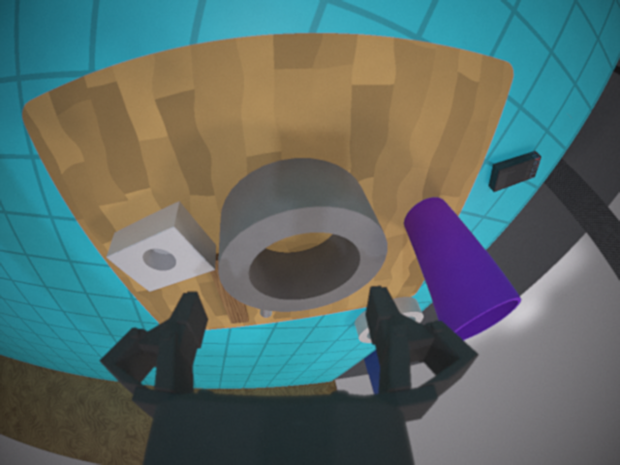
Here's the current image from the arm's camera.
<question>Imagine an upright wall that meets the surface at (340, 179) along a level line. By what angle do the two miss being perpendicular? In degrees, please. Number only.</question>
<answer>90</answer>
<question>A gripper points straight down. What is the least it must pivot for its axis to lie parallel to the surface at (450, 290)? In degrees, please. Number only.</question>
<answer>5</answer>
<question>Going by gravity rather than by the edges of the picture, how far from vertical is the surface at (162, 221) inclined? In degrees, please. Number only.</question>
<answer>0</answer>
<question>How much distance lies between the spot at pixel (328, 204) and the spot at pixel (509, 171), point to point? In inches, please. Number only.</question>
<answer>7.2</answer>
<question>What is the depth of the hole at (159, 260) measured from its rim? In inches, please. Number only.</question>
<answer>0.7</answer>
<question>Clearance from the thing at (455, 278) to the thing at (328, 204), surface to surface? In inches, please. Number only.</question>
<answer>1.4</answer>
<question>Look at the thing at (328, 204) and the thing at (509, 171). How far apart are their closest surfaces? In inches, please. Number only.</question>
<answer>4.9</answer>
